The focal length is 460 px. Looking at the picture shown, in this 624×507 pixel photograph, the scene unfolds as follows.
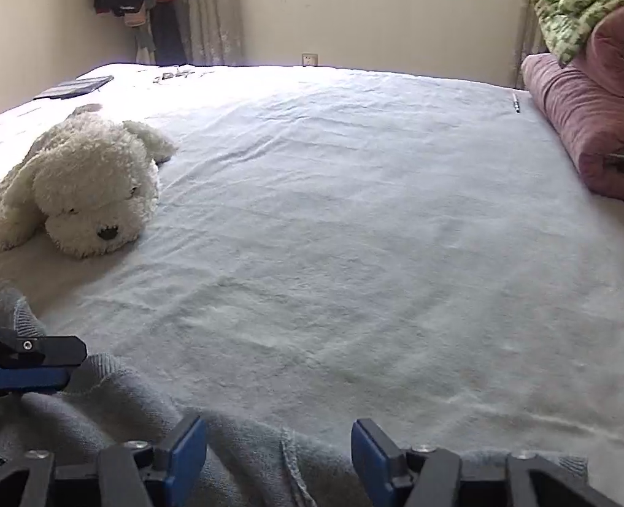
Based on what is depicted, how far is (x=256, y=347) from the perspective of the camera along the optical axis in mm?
297

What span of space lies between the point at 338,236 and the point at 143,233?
0.20m

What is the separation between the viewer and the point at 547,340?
29.5 centimetres

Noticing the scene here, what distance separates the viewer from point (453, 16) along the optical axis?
1850mm

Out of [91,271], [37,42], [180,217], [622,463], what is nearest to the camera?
[622,463]

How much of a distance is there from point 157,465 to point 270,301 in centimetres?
25.3

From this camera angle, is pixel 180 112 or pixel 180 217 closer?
pixel 180 217

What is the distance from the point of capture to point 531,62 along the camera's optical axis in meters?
0.91

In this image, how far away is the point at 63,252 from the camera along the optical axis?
0.41 metres

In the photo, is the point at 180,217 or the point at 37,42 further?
the point at 37,42

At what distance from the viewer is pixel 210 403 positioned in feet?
0.84

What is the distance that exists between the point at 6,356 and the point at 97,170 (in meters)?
0.23

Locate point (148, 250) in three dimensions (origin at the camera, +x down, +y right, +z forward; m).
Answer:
(-0.005, -0.152, 0.409)

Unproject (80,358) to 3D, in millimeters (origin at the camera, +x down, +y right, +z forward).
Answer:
(58, -132, 231)

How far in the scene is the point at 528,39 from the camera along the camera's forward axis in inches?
65.53

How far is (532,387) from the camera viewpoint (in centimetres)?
25.8

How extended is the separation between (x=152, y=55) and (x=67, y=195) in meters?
2.28

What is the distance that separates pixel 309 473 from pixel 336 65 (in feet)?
7.46

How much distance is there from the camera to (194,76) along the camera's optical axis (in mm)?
1223

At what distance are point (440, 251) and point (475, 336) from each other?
11.0 centimetres

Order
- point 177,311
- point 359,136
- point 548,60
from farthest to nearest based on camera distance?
point 548,60, point 359,136, point 177,311

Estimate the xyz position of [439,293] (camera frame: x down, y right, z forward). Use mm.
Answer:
(29, 100, 346)

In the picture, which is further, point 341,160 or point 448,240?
point 341,160
